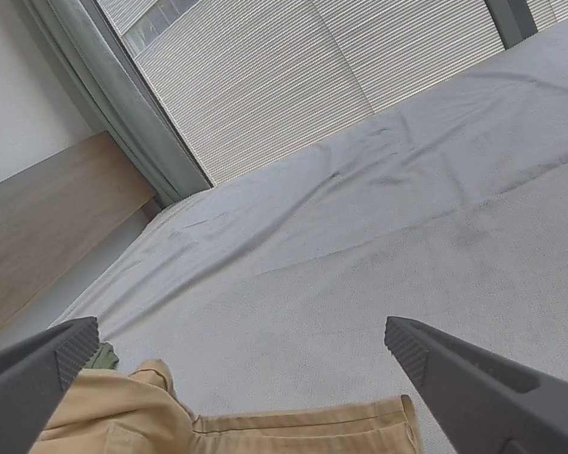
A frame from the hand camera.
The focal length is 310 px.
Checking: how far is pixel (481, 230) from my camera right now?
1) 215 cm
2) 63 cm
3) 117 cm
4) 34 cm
4
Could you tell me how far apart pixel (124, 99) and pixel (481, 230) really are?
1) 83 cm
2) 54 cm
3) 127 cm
3
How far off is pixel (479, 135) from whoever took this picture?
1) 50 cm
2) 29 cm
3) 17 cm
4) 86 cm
1
